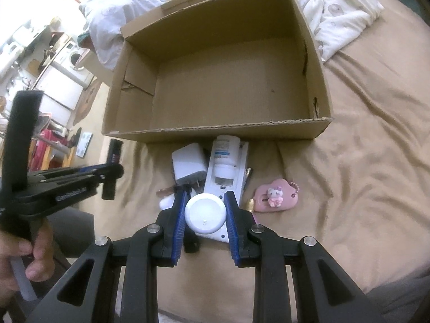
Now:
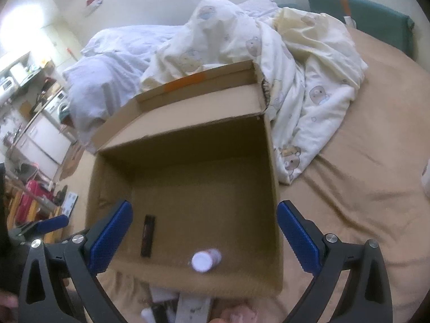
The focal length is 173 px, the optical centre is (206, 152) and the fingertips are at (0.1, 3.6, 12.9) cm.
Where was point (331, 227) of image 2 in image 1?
[358, 110]
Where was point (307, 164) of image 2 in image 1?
[330, 56]
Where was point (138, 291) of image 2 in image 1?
[156, 182]
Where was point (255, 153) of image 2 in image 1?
[280, 34]
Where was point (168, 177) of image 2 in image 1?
[196, 60]
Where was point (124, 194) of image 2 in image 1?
[150, 81]
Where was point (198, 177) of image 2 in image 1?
[227, 56]
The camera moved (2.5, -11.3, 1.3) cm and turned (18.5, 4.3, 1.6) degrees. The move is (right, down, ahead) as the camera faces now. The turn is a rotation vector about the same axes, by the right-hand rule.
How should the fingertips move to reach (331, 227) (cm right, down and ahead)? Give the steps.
Same point in image 1: (358, 110)
Lens distortion: too large to triangulate
Estimated depth ≈ 17.9 cm
Right of the camera ≈ 17.5 cm
Down from the camera ≈ 10.4 cm
Offset = (right, down, depth) - fingertips = (17.5, 10.4, 17.9) - (0.1, 3.6, 12.9) = (17.4, 6.8, 5.0) cm
Would the fingertips close on that exact spot? no
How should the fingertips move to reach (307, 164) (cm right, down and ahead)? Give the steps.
Same point in image 1: (330, 56)
Lens distortion: too large to triangulate
Estimated depth ≈ 24.8 cm
Right of the camera ≈ 16.5 cm
Down from the camera ≈ 1.9 cm
Offset = (right, down, depth) - fingertips = (16.5, 1.9, 24.8) - (0.1, 3.6, 12.9) = (16.4, -1.7, 11.9) cm
Would the fingertips close on that exact spot? no
